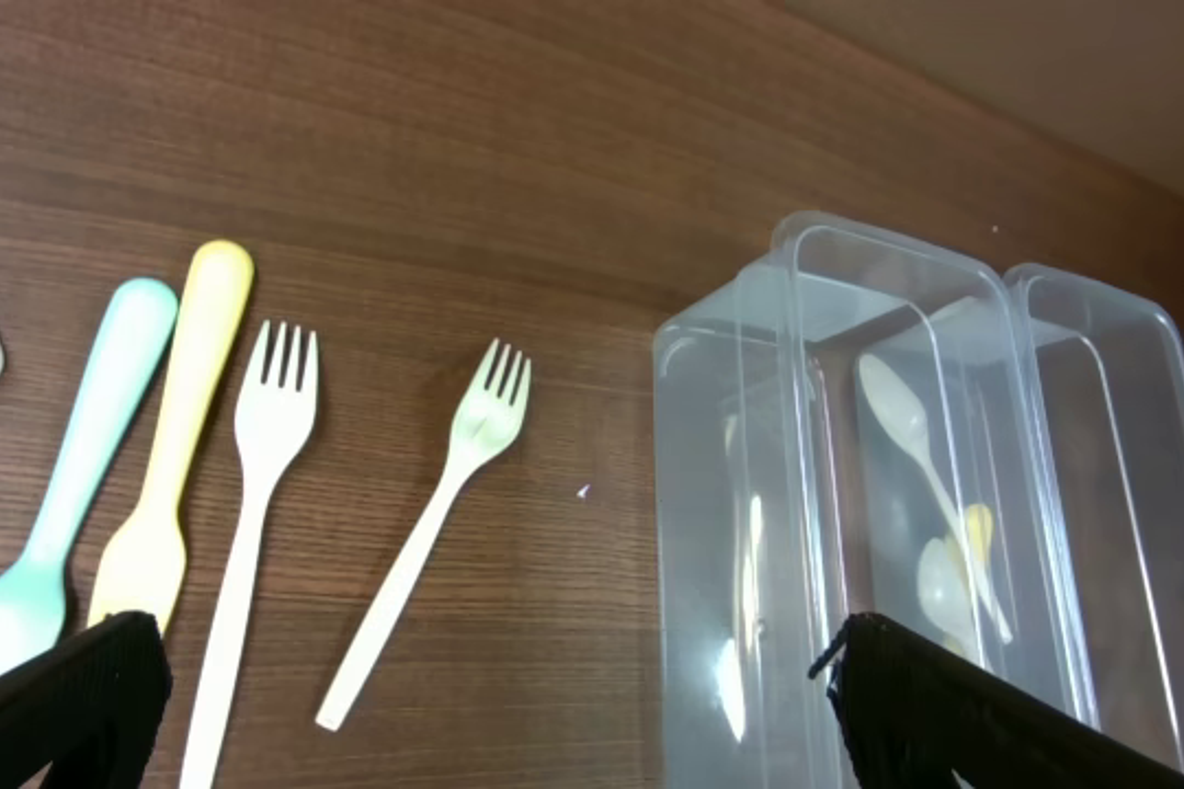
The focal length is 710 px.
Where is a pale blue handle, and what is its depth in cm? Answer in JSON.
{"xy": [137, 327], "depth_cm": 24.8}
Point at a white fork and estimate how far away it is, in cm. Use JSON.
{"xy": [487, 424], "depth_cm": 28.7}
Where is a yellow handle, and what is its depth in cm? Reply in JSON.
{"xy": [220, 275], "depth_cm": 26.3}
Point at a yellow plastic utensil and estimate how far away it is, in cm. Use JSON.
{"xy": [145, 559], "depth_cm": 23.3}
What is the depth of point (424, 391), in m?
0.294
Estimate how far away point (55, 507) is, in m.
0.229
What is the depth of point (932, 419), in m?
0.337
